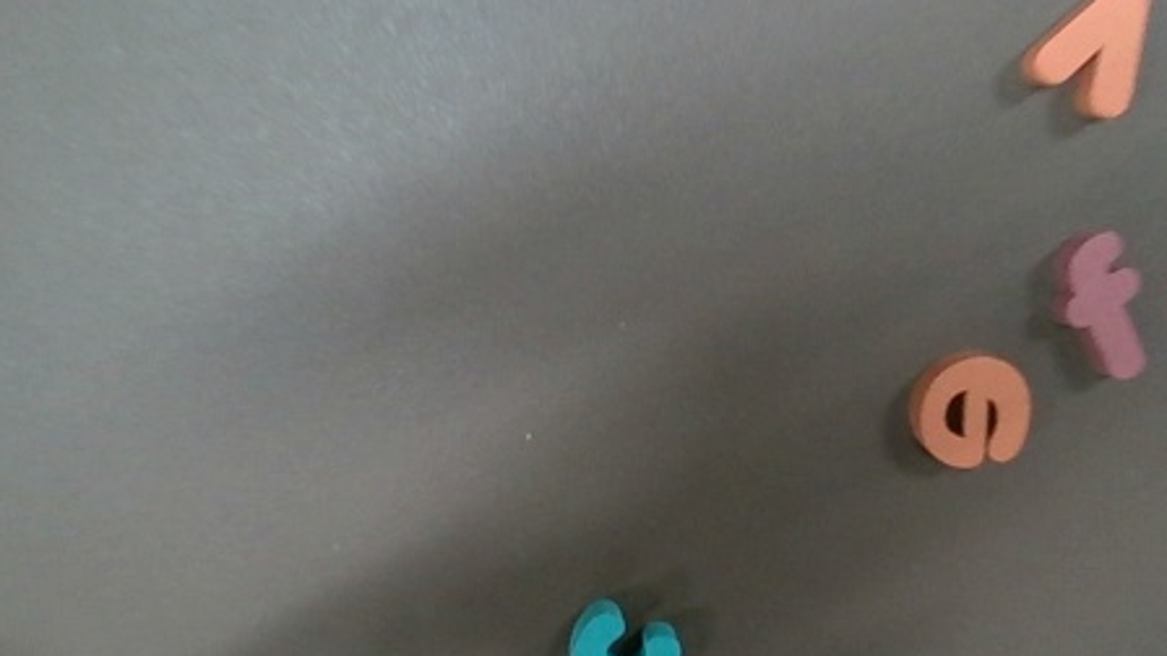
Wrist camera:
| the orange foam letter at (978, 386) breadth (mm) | 27 |
